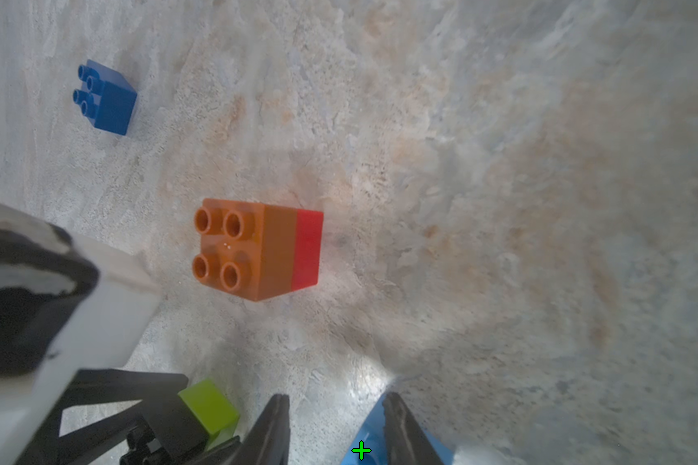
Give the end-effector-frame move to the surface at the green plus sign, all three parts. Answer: Estimate: 0.9 centimeters right, 1.5 centimeters down and 0.6 centimeters back.
